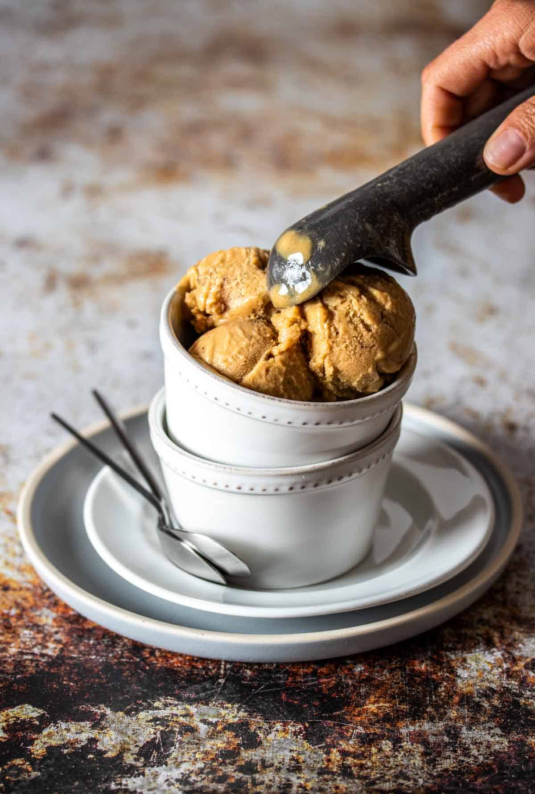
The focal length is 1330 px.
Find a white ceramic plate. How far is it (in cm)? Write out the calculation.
Pixel: (228, 631)
Opposite edges: (29, 560), (498, 571)
Apparent span = √((498 − 29)² + (571 − 560)²) = 469 px
True span ≈ 18.9 cm
Depth = focal length × true span ÷ apparent span = 1330 × 18.9 ÷ 469 = 53.6 cm
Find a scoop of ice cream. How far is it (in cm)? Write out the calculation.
Pixel: (359, 333)
Opposite edges: (336, 396), (379, 272)
Apparent span = √((379 − 336)² + (396 − 272)²) = 131 px
True span ≈ 5.1 cm
Depth = focal length × true span ÷ apparent span = 1330 × 5.1 ÷ 131 = 51.8 cm
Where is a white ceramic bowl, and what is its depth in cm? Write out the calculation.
Pixel: (262, 415)
Opposite edges: (167, 389), (377, 436)
Apparent span = √((377 − 167)² + (436 − 389)²) = 215 px
True span ≈ 8.3 cm
Depth = focal length × true span ÷ apparent span = 1330 × 8.3 ÷ 215 = 51.3 cm
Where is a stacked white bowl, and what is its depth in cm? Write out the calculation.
Pixel: (273, 465)
Opposite edges: (161, 391), (373, 530)
Apparent span = √((373 − 161)² + (530 − 391)²) = 254 px
True span ≈ 10.0 cm
Depth = focal length × true span ÷ apparent span = 1330 × 10.0 ÷ 254 = 52.4 cm
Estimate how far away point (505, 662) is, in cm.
52.9
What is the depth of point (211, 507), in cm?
53.1
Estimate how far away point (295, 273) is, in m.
0.517
